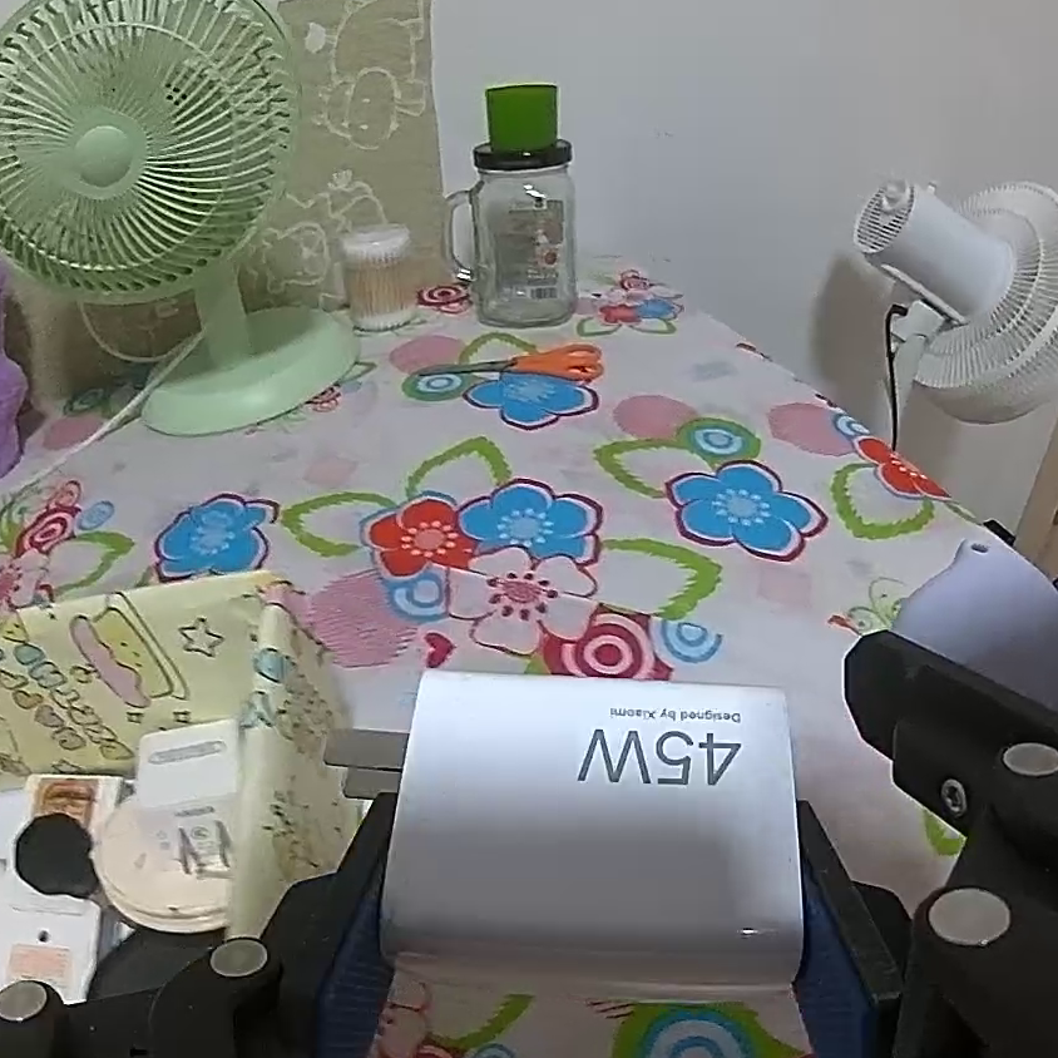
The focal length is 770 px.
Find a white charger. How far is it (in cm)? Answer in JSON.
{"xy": [598, 827], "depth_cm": 9.9}
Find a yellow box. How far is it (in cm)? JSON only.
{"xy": [278, 702], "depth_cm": 19.1}
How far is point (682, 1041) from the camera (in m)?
0.21
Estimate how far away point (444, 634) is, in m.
0.33
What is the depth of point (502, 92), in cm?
44.4
